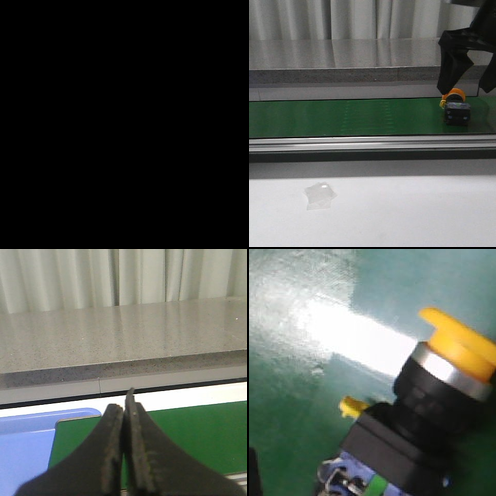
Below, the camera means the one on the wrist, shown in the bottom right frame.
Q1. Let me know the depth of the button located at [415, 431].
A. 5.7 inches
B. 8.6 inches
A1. A

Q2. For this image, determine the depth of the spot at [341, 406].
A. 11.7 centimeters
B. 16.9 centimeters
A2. B

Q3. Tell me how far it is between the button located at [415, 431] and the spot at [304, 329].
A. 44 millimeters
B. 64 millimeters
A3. B

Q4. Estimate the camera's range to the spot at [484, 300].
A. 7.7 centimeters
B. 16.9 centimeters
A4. B

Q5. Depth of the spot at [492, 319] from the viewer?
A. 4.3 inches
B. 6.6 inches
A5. B

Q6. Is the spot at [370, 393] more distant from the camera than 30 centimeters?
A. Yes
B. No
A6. B

